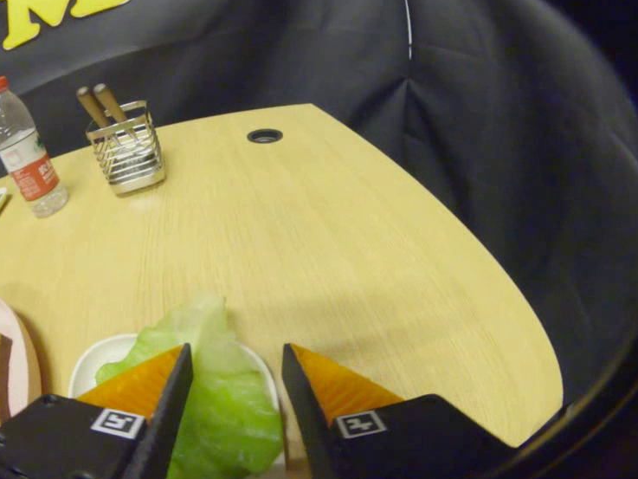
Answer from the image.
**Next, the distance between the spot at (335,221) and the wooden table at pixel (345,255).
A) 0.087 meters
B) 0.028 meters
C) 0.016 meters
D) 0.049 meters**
D

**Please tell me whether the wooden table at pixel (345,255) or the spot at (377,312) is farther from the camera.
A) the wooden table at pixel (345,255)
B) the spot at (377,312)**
A

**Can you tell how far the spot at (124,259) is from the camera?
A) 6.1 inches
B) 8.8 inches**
B

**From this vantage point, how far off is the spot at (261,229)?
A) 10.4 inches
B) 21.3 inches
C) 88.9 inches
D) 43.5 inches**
A

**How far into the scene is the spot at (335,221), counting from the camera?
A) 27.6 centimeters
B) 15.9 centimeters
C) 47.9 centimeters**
A

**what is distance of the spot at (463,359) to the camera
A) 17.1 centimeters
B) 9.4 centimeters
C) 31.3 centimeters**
A

